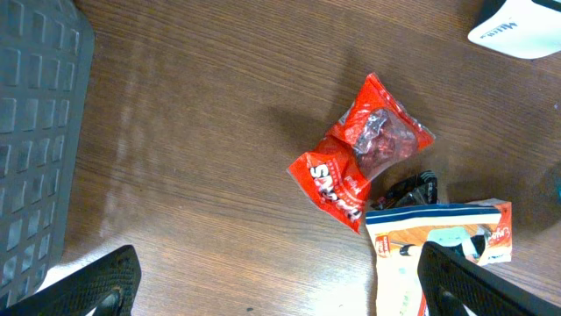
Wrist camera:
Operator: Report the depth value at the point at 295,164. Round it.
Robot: Close to 30 cm.
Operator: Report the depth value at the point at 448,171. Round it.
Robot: Close to 35 cm.
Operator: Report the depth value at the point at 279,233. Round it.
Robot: Close to 36 cm.
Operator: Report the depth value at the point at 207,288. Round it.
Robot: Close to 37 cm.
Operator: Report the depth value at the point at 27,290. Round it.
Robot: Close to 29 cm.
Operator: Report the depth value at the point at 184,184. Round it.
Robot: Close to 35 cm.
